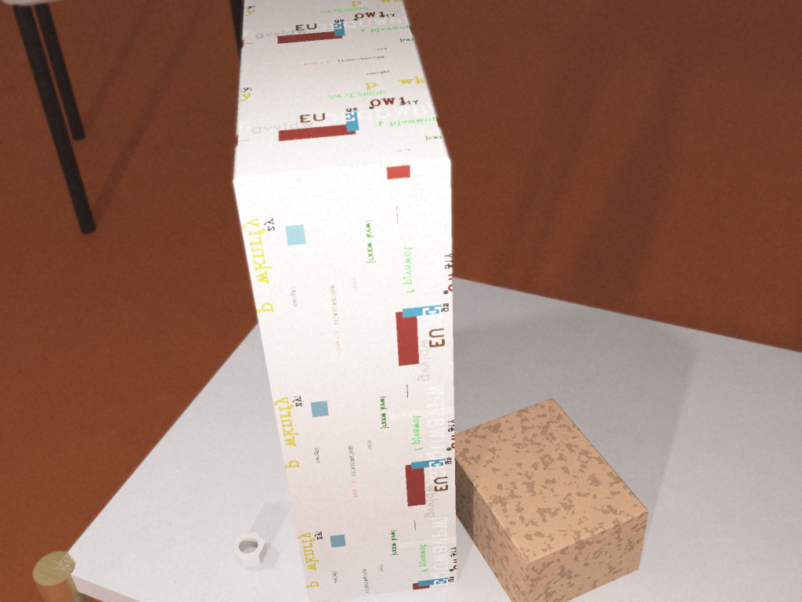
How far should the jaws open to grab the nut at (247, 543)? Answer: 14 mm.
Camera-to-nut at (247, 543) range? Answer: 422 mm.
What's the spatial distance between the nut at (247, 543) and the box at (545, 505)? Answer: 134 mm.
